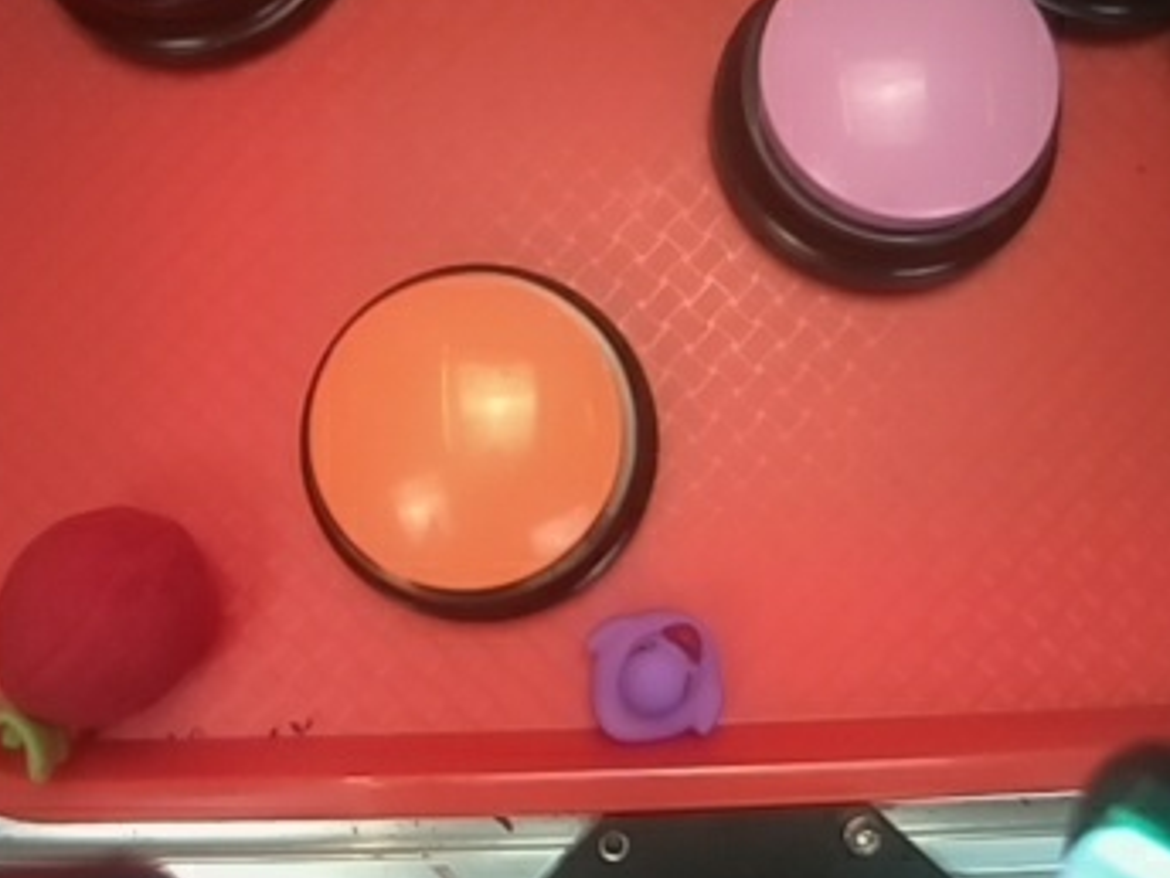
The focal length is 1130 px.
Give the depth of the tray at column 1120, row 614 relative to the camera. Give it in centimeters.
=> Depth: 28.6 centimeters.
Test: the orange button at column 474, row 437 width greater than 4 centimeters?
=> Yes.
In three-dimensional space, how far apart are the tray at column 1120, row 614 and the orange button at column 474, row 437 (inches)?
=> Around 6.7 inches, point to point.
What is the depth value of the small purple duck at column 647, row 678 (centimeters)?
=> Roughly 26.6 centimeters.
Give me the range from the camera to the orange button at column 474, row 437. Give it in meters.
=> Roughly 0.254 meters.
